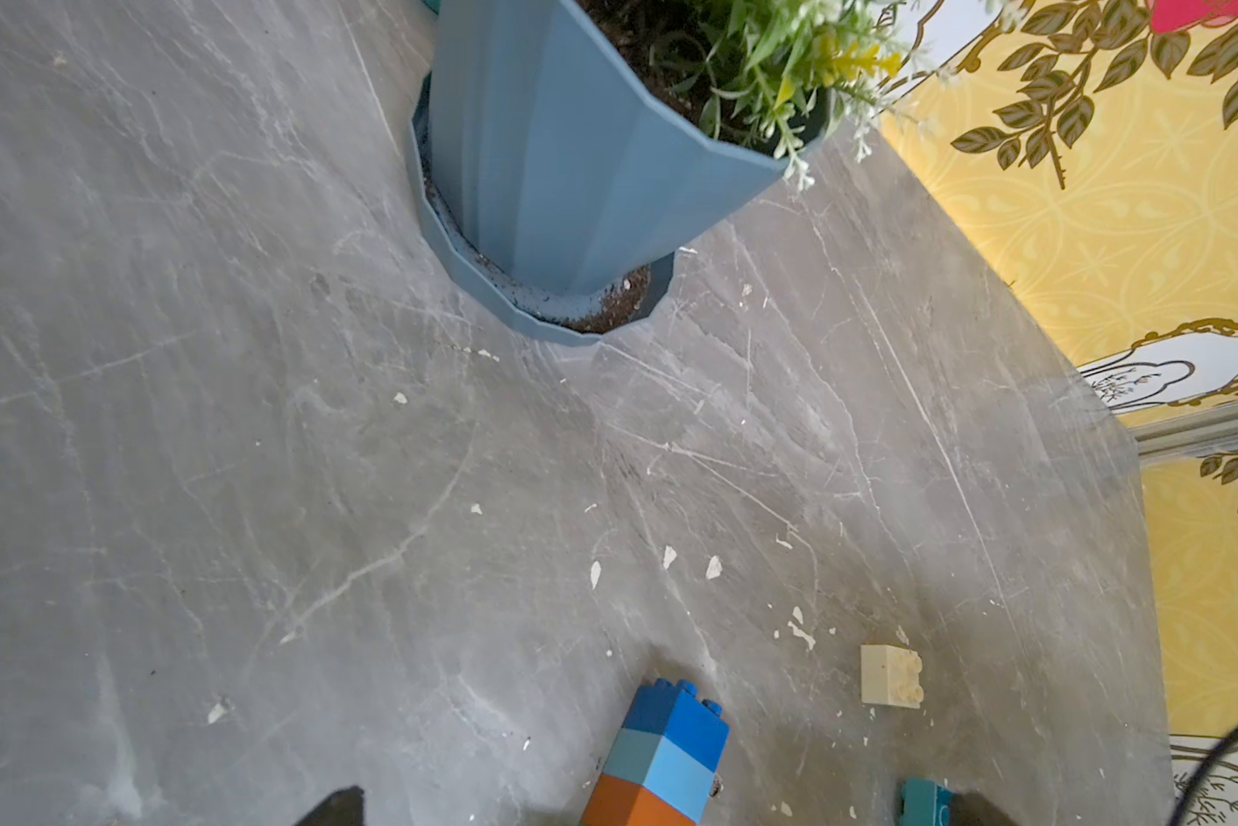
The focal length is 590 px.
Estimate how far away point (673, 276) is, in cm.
33.3
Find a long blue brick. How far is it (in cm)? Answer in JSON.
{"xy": [644, 758], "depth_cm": 23.3}
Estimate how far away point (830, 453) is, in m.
0.385
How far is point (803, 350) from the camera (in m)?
0.392
